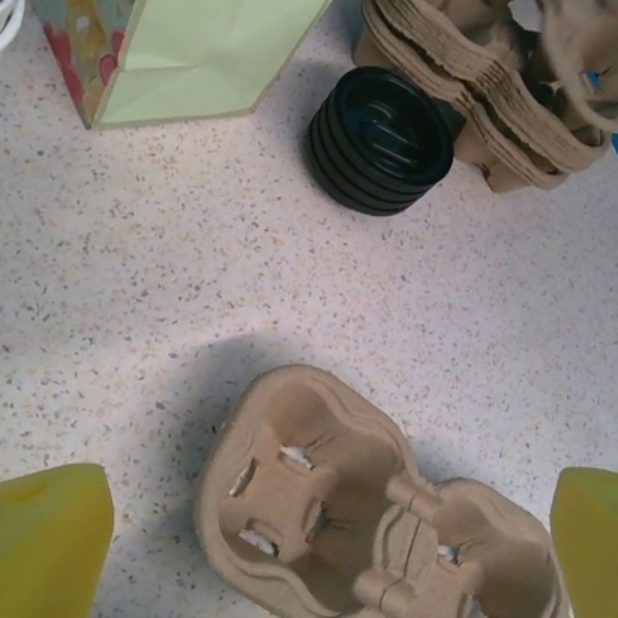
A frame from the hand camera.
in-plane offset from the tool axis to the single brown cup carrier at pixel (x=360, y=530)	right: 1.5 centimetres, then down: 15.9 centimetres
